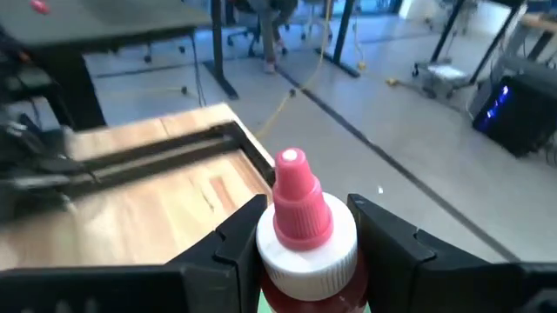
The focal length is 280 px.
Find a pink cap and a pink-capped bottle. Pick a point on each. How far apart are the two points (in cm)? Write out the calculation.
Pink cap: pixel (302, 222), depth ≈ 6.8 cm
Pink-capped bottle: pixel (314, 282), depth ≈ 7.2 cm
Difference across the image ≈ 1.7 cm
Depth difference = 7.2 - 6.8 = 0.4 cm
Total distance = √(difference across the image² + depth difference²) = √(1.7² + 0.4²) = 1.7 cm
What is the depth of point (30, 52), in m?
0.569
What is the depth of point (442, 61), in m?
2.951
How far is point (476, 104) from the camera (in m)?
2.401
